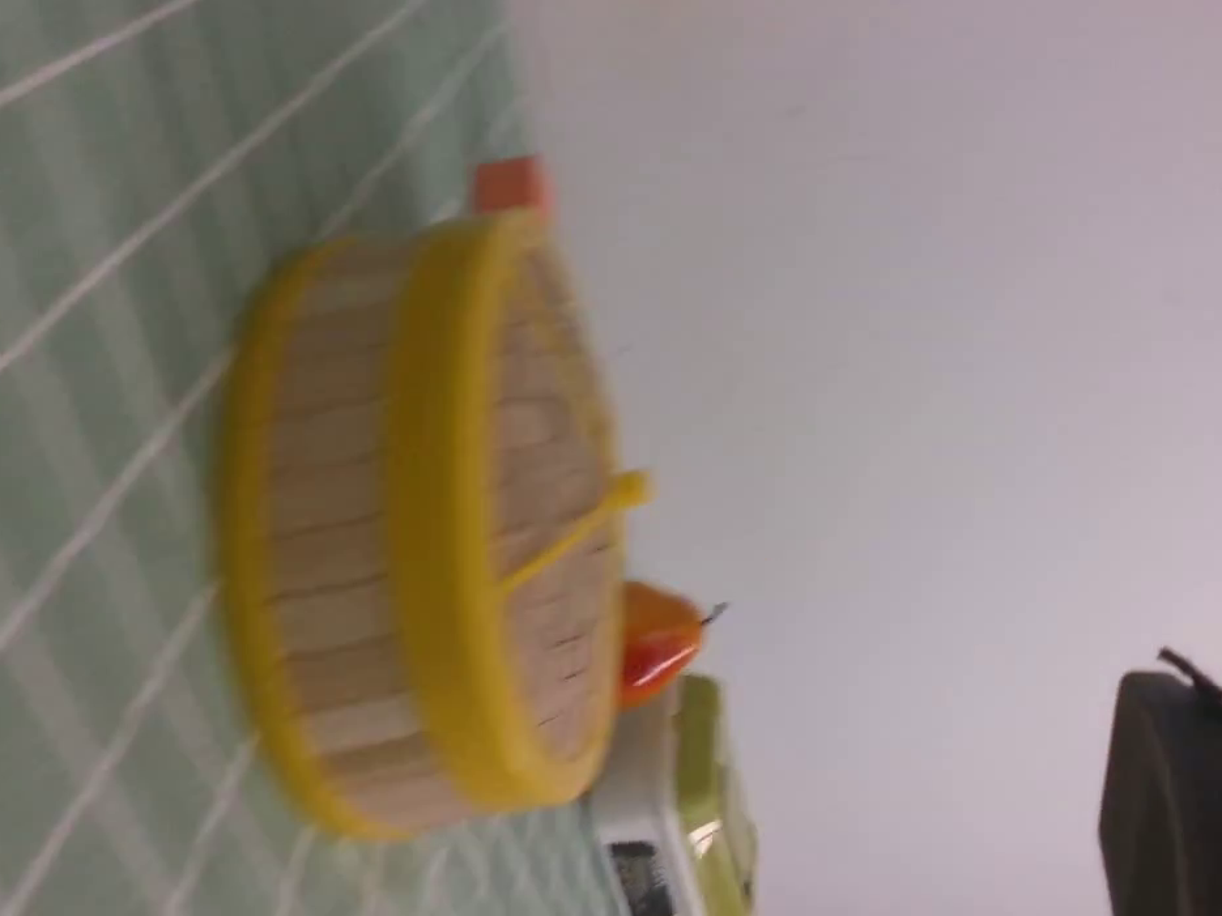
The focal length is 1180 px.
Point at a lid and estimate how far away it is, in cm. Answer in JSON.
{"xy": [442, 498], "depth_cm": 34.7}
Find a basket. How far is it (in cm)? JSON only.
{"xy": [311, 523], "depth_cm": 34.7}
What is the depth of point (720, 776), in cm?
75.8
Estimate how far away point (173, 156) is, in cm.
31.6
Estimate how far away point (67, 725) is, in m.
0.261
